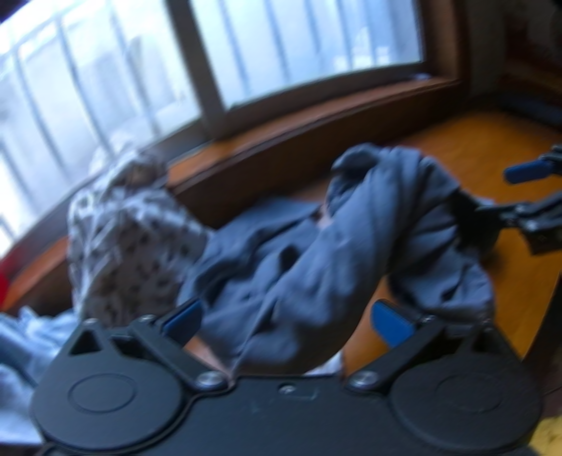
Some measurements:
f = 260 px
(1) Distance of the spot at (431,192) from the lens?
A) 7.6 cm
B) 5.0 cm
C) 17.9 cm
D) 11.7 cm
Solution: C) 17.9 cm
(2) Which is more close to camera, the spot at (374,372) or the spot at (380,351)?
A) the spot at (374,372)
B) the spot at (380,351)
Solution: A) the spot at (374,372)
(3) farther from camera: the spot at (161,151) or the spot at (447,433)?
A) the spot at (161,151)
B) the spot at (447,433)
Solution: A) the spot at (161,151)
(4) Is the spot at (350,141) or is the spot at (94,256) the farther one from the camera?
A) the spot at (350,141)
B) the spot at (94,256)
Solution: A) the spot at (350,141)
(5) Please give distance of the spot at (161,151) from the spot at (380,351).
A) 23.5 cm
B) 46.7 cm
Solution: B) 46.7 cm
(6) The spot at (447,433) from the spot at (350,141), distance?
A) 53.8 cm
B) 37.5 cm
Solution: A) 53.8 cm
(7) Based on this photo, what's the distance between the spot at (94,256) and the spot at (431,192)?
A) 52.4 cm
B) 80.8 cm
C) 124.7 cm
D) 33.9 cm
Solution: D) 33.9 cm
